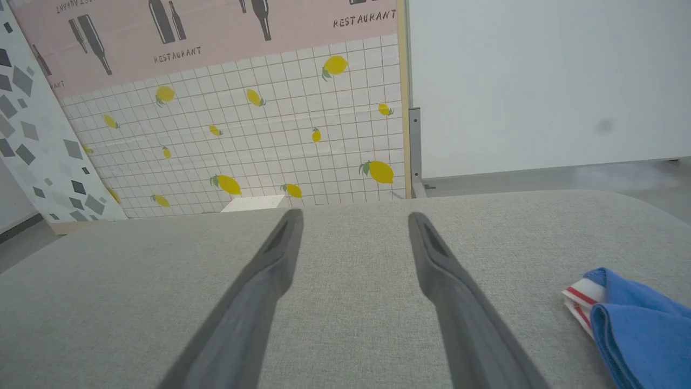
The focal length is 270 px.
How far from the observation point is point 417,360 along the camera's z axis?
202 mm

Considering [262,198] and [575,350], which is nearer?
[575,350]

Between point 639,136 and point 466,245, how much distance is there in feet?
3.79

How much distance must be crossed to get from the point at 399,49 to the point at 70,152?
4.452 feet

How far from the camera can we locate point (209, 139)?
3.155 ft

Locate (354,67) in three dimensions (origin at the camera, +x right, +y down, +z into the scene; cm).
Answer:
(2.5, -37.8, 79.1)

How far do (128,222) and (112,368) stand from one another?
39.8cm

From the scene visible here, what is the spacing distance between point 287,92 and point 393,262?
2.371 feet

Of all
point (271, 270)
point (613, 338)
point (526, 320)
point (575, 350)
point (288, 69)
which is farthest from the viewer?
point (288, 69)

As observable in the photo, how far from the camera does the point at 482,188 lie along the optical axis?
1107 mm

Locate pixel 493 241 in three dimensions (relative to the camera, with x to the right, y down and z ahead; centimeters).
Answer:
(17.0, 5.5, 30.7)

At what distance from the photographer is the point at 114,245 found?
1.441 feet

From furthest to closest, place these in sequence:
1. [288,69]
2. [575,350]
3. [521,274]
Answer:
1. [288,69]
2. [521,274]
3. [575,350]

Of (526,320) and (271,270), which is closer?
(271,270)

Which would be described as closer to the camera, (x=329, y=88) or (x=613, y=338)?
(x=613, y=338)

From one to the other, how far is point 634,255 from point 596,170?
1.02m

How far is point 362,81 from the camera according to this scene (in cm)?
80.7

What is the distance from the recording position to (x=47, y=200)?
123.5 centimetres

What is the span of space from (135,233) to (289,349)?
41.8 centimetres

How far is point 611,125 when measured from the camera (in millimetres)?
929

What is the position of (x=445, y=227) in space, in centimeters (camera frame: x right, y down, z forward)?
(12.9, 4.3, 34.5)

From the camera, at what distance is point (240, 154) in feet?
3.20

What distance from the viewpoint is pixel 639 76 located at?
2.782 ft
